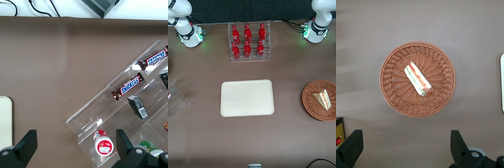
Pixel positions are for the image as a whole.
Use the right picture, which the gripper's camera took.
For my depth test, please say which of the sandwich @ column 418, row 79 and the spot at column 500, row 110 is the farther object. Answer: The spot at column 500, row 110.
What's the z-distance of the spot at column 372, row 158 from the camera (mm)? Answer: 678 millimetres.
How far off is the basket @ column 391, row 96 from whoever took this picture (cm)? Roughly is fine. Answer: 61 centimetres.
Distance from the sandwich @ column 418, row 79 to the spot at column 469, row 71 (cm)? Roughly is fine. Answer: 23 centimetres.
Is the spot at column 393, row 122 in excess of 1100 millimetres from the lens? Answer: No.
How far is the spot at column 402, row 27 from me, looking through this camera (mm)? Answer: 610 millimetres.
